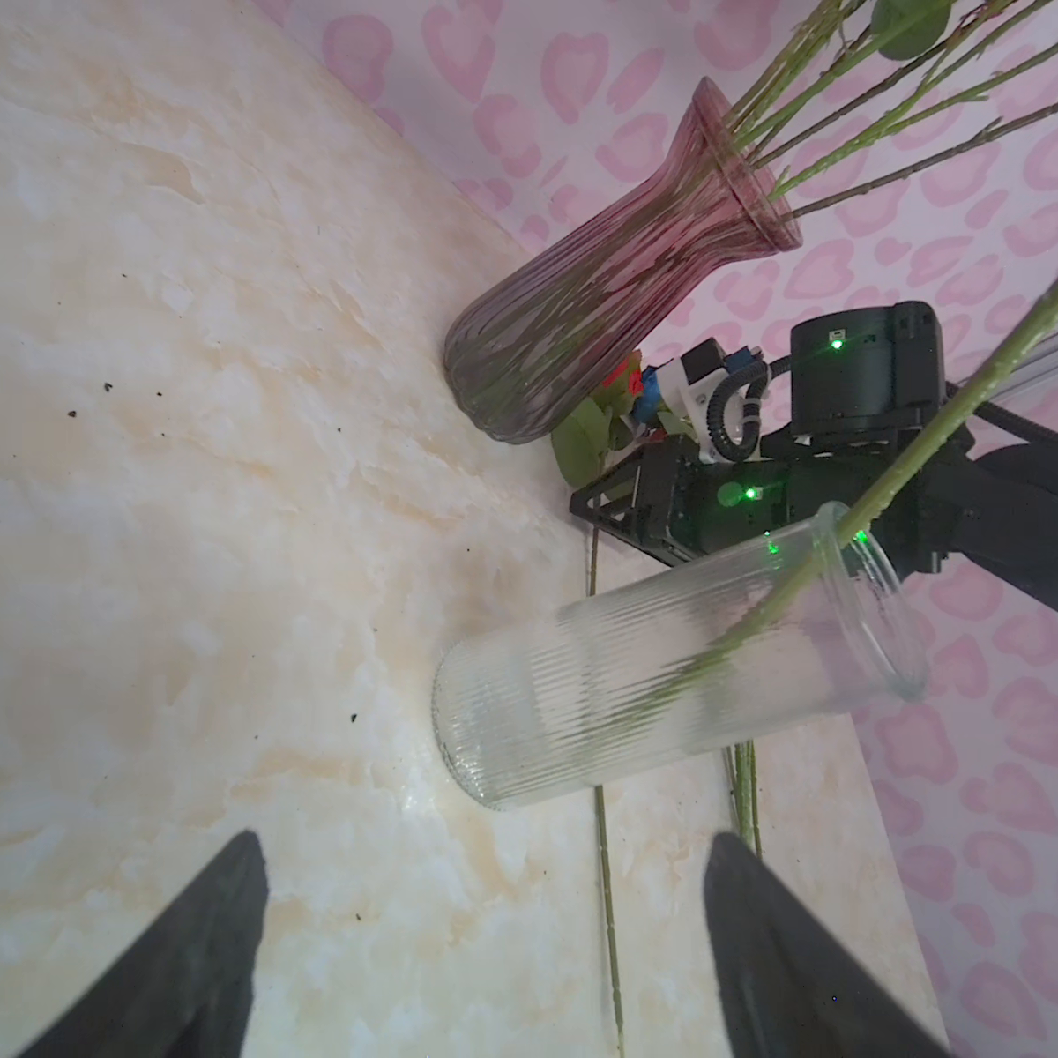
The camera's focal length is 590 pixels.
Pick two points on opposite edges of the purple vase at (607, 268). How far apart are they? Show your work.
Physical size ≈ 21.0 cm
Opposite edges: (449, 386), (748, 165)
Size in the image = √((748 − 449)² + (386 − 165)²) = 372 px
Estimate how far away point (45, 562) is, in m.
0.215
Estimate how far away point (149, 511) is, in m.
0.247
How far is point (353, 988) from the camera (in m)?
0.230
